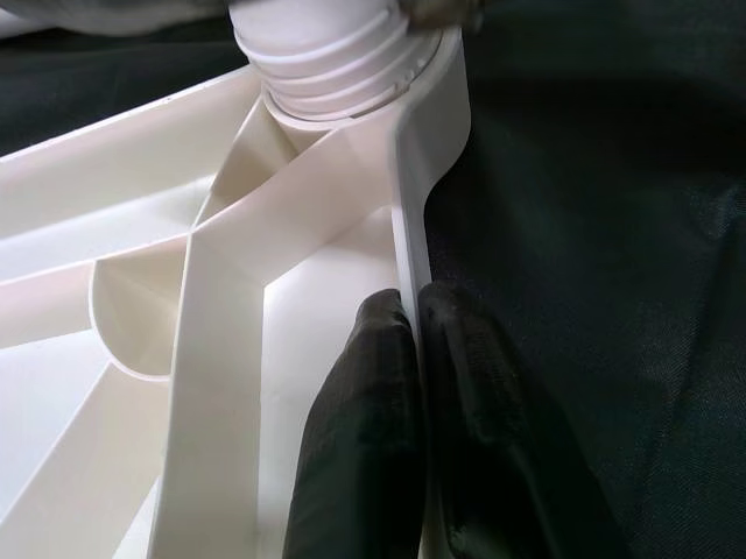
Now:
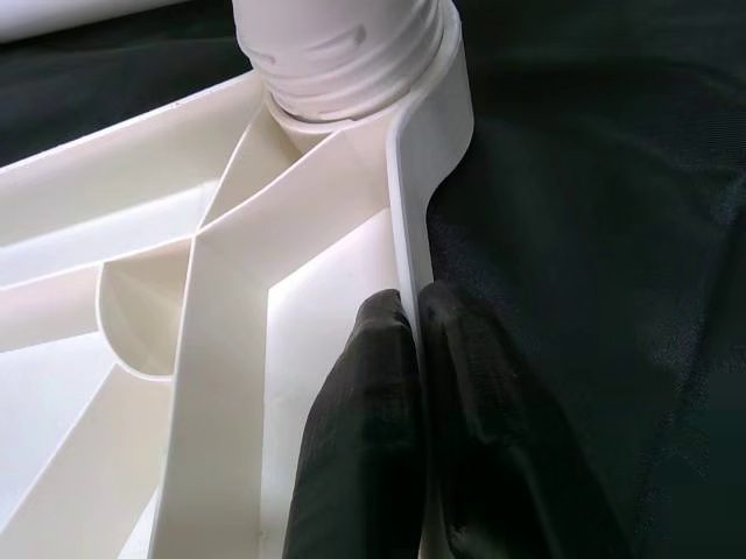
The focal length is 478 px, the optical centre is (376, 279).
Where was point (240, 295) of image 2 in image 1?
[234, 292]
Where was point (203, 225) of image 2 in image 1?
[199, 222]
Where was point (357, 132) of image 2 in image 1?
[355, 130]
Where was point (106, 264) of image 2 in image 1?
[99, 262]
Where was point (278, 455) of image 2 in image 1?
[271, 454]
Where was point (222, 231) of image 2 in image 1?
[215, 226]
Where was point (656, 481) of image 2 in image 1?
[652, 480]
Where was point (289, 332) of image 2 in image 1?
[283, 330]
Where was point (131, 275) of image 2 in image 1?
[122, 271]
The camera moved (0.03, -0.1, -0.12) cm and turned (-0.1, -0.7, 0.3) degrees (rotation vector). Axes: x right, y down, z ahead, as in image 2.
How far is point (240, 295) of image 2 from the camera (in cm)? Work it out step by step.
In image 1: (234, 292)
Lens distortion: small
With the camera's turn undone = (234, 292) rotated by (0.1, 0.7, -0.3) degrees = (240, 292)
Shift in y = 292 − 295 = -3 px, too small to triangulate
Depth ≈ 14.3 cm
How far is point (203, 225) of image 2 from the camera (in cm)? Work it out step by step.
In image 1: (199, 222)
Lens distortion: small
With the camera's turn undone = (199, 222) rotated by (0.1, 0.7, -0.3) degrees = (205, 222)
Shift in y = 222 − 225 = -3 px, too small to triangulate
Depth ≈ 13.8 cm
